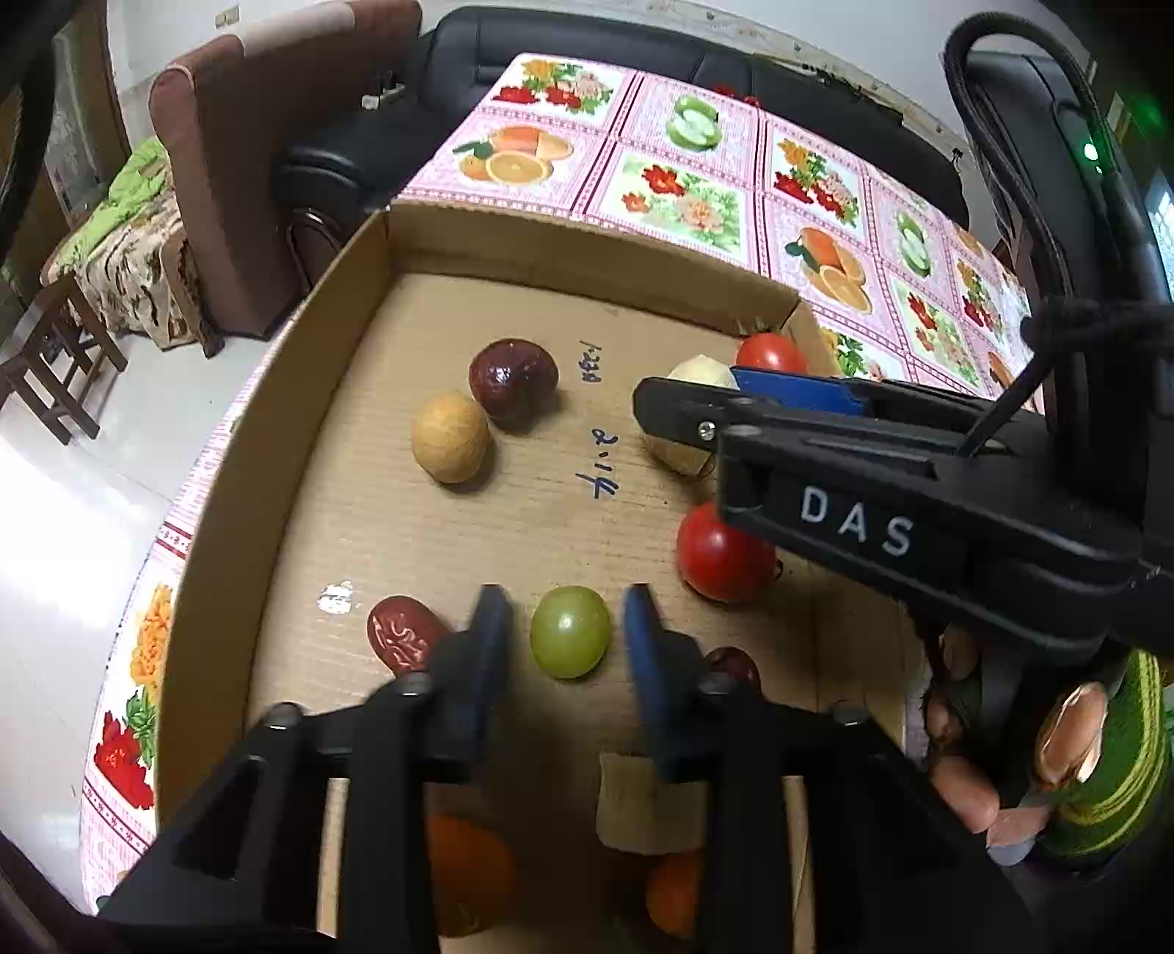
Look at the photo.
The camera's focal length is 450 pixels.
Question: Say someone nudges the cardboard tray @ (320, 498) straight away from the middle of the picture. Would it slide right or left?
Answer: left

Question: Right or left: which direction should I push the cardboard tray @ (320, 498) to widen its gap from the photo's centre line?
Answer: left

